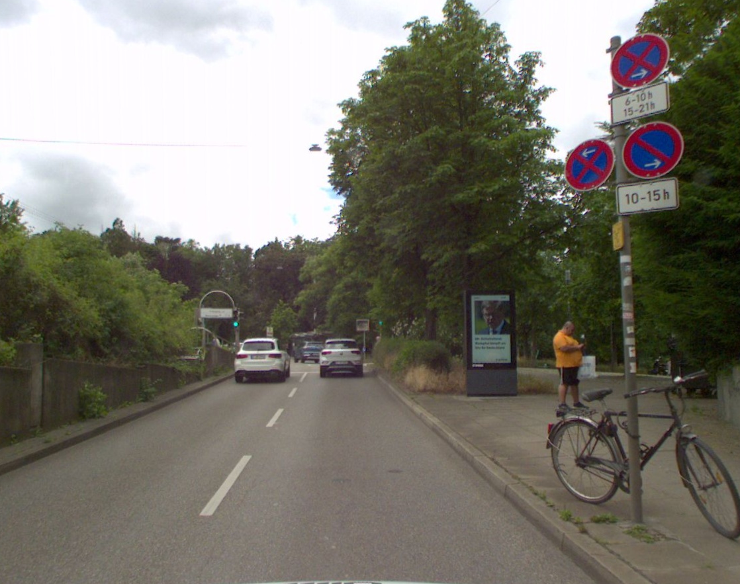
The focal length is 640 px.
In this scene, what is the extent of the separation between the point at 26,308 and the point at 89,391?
2.06m

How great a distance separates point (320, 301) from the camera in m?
60.1

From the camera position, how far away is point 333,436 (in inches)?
405

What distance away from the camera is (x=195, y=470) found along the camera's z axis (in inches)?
302

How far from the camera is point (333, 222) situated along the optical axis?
969 inches

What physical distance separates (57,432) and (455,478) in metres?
6.42

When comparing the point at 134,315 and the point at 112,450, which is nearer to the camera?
the point at 112,450

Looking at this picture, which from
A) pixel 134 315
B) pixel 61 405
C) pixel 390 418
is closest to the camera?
pixel 61 405

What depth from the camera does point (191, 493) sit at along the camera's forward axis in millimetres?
6408

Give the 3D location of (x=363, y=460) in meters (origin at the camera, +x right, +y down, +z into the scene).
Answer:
(-0.13, 2.14, 8.09)

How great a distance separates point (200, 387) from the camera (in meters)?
19.4

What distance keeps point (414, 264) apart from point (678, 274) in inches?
694

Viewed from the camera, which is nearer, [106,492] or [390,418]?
[106,492]

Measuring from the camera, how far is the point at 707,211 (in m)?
6.99

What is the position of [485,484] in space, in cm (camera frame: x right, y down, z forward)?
(119, 203, 679)

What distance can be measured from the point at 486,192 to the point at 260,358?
10.3 m

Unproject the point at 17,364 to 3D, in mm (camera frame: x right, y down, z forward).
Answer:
(-5320, 1064, 9177)

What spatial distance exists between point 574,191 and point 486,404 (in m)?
8.81

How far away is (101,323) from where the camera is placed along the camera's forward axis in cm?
1241

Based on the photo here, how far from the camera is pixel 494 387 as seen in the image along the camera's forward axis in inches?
620

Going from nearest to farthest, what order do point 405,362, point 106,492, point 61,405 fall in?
1. point 106,492
2. point 61,405
3. point 405,362

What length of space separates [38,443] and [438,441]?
19.2ft

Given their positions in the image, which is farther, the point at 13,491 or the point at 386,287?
the point at 386,287
